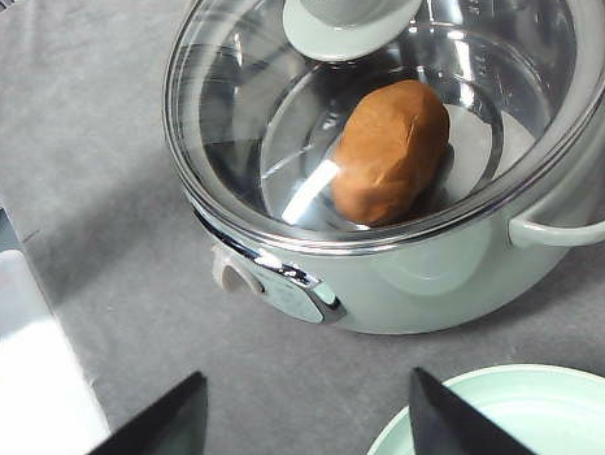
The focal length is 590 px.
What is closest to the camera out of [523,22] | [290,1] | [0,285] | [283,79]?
[290,1]

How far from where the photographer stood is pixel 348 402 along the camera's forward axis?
0.370 meters

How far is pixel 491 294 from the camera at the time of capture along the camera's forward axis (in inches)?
12.40

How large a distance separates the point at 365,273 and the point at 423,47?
0.200m

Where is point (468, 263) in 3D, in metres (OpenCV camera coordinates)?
(0.079, 0.017, 0.280)

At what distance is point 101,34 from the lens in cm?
62.7

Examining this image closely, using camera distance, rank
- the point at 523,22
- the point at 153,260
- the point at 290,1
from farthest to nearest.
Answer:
the point at 153,260 → the point at 523,22 → the point at 290,1

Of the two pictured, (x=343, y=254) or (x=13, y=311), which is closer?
(x=343, y=254)

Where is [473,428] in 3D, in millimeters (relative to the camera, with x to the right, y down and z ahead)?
(28, 33, 97)

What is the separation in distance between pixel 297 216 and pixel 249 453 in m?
0.156

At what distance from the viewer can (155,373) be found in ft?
1.389

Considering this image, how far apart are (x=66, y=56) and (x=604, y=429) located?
1.945ft

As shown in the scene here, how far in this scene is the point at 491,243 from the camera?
27.2 centimetres

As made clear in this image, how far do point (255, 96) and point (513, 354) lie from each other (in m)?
0.240

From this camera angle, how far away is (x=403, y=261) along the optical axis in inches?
10.68

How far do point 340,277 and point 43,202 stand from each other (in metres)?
0.363

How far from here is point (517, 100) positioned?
372mm

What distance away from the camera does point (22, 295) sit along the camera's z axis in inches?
19.54

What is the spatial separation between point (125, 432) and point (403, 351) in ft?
0.974

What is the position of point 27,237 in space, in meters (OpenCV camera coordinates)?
(-0.244, 0.009, 0.527)

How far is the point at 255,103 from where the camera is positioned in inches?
16.35

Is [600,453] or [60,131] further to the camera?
[60,131]

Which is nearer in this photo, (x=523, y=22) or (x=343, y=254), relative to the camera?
(x=343, y=254)
